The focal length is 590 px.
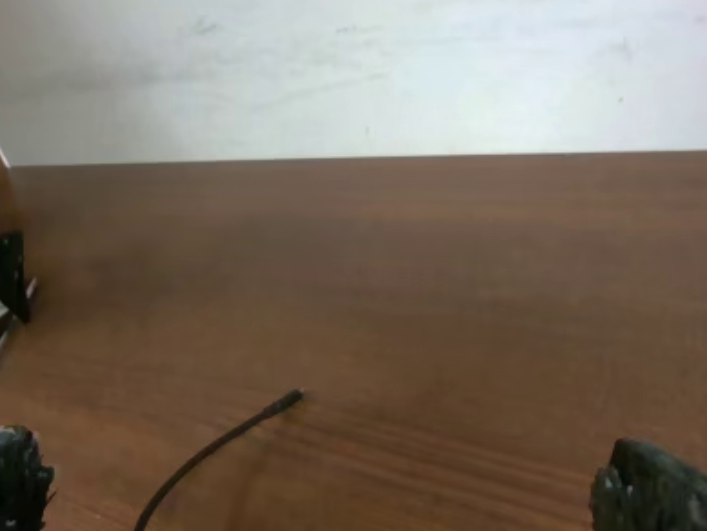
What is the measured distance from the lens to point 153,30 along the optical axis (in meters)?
0.73

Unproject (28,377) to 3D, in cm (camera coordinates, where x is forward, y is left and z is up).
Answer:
(44.4, 25.0, -8.6)

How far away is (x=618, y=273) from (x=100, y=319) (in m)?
0.41

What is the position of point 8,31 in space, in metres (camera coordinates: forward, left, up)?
(0.838, 0.513, 0.347)

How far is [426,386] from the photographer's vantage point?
1.169 ft

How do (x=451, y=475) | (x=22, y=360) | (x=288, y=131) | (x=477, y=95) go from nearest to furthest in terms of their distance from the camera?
1. (x=451, y=475)
2. (x=22, y=360)
3. (x=477, y=95)
4. (x=288, y=131)

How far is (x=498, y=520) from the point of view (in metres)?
0.27

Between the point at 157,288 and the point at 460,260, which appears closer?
the point at 460,260

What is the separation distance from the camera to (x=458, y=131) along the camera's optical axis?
63.7 centimetres

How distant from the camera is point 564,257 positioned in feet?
1.46

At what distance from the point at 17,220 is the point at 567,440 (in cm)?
72.8

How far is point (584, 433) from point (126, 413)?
10.99 inches

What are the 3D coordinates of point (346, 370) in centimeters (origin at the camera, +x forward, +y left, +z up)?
(38.3, 0.5, -6.7)

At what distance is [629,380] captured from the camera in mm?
330

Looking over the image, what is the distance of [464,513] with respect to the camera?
0.919 ft

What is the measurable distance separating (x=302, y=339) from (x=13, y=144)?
82.1 centimetres

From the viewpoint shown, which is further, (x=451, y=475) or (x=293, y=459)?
(x=293, y=459)

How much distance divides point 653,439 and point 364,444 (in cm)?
14.4

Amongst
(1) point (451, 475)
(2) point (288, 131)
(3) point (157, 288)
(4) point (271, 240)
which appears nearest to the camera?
(1) point (451, 475)

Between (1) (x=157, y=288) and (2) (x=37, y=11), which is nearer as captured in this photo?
(1) (x=157, y=288)

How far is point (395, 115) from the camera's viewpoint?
25.85 inches

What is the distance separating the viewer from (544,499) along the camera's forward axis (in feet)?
0.92

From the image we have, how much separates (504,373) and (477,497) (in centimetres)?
8.7
